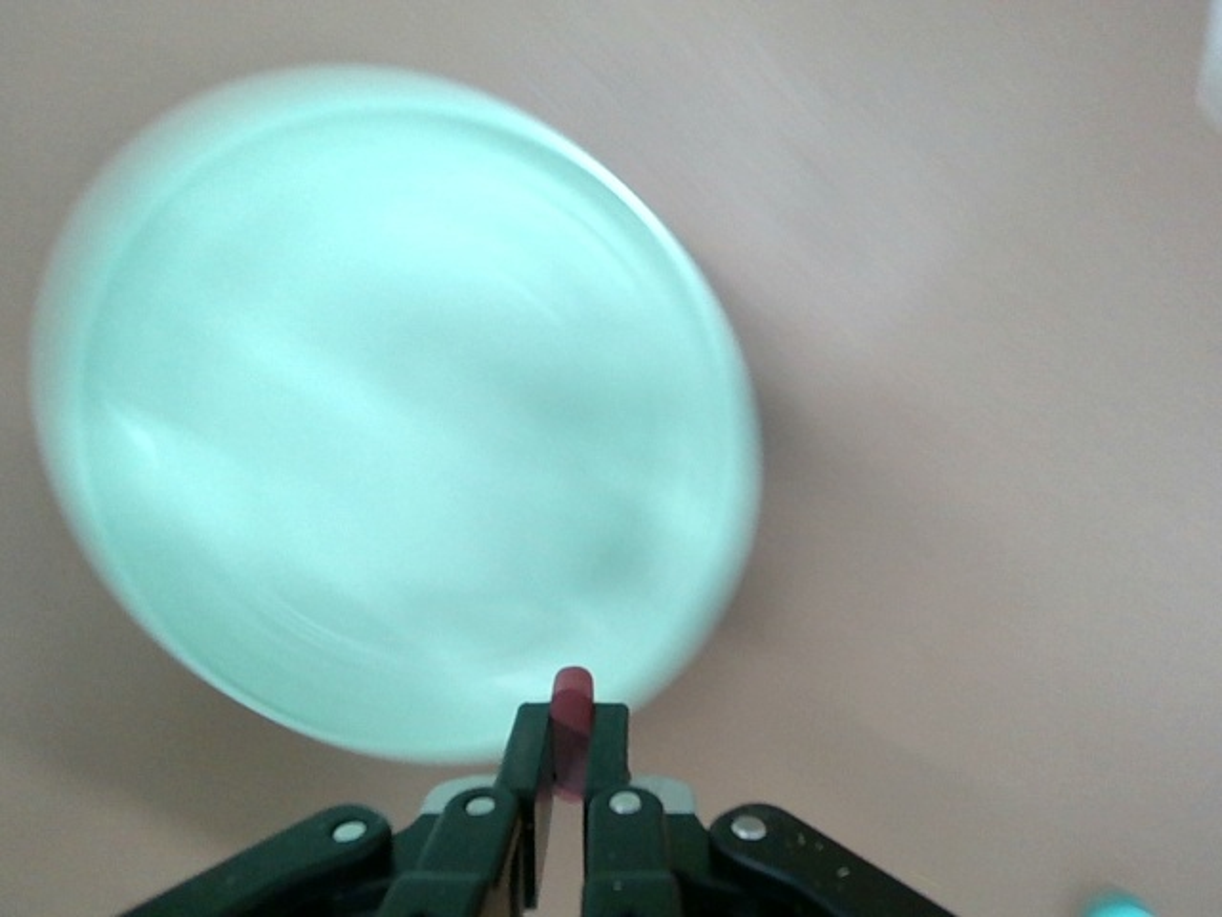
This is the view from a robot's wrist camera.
Q: For my lab report, what is the width of the green plate (cm)? Digits only.
A: 23.4
